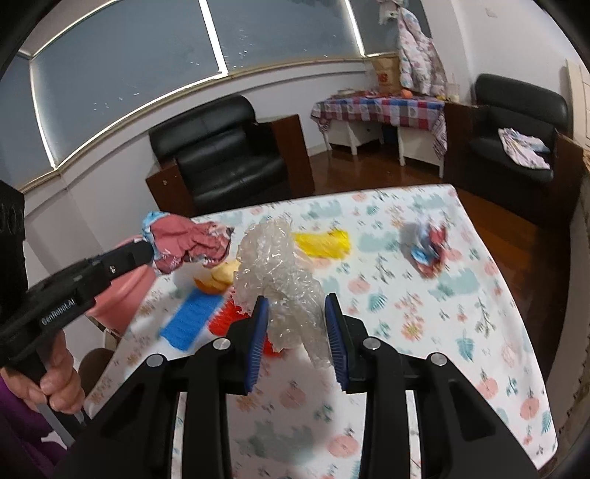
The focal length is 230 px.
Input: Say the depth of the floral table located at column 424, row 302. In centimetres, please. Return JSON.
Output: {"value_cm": 20.1}
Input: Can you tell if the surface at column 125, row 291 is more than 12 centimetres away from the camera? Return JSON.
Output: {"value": true}
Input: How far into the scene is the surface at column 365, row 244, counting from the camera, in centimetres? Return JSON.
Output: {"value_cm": 29.2}
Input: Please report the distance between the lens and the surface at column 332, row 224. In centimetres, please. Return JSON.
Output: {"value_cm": 34.2}
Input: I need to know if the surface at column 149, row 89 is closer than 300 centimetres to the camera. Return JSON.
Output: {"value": true}
